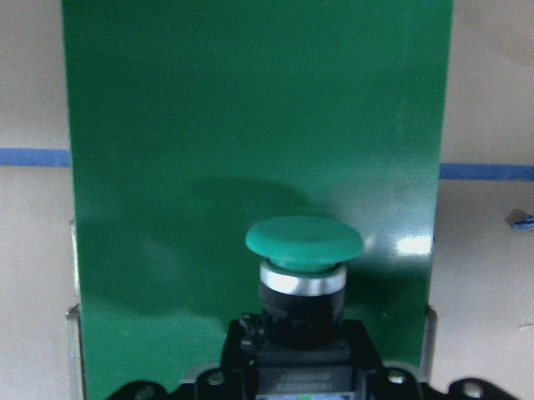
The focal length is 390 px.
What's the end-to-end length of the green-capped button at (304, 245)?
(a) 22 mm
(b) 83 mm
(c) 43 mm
c
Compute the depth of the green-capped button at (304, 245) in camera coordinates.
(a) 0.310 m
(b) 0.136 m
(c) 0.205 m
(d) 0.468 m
b
